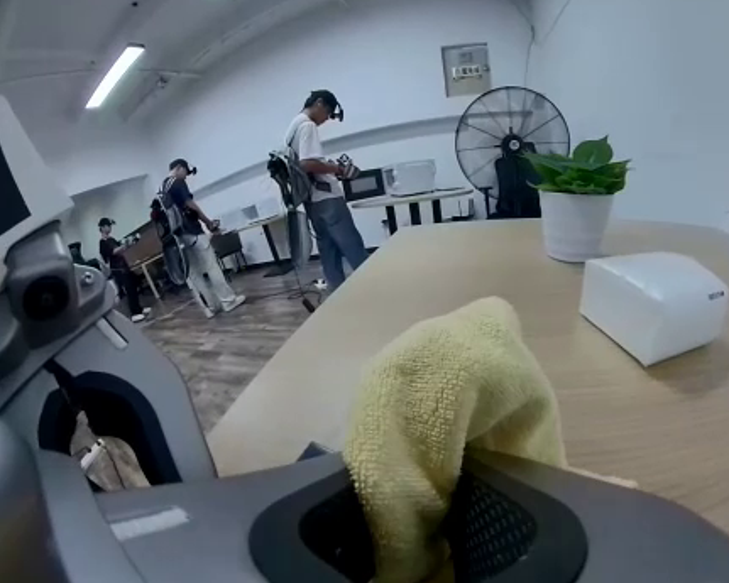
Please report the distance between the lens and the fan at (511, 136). It's about 151 centimetres away.
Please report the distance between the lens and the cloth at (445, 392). It's about 7 centimetres away.
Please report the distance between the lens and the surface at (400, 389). It's about 7 centimetres away.
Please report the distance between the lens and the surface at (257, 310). It's about 269 centimetres away.
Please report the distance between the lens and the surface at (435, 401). It's about 7 centimetres away.
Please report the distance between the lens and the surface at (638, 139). It's about 111 centimetres away.
